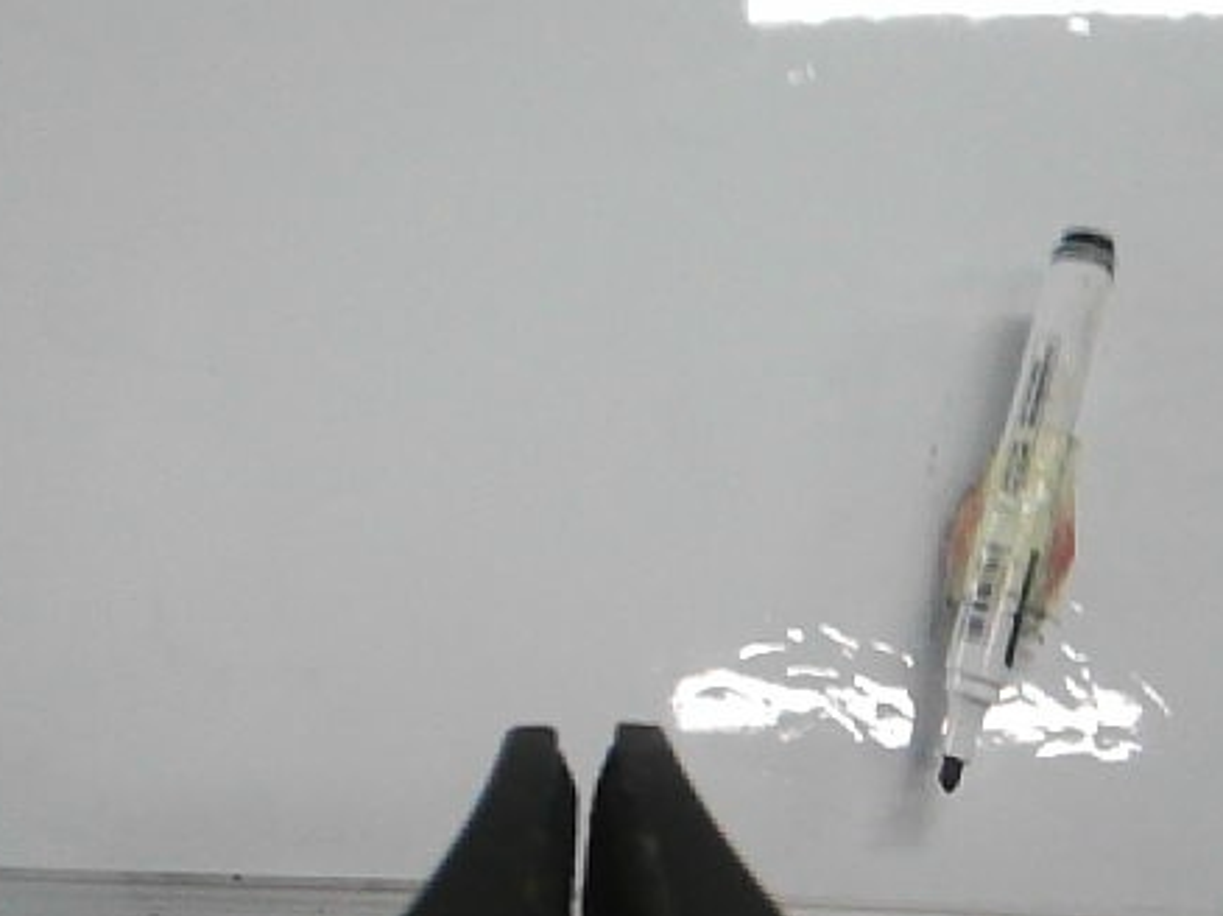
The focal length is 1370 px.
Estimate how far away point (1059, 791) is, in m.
0.335
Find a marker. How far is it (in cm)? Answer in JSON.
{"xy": [1009, 573], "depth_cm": 32.7}
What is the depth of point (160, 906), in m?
0.324
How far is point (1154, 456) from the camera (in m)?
0.355
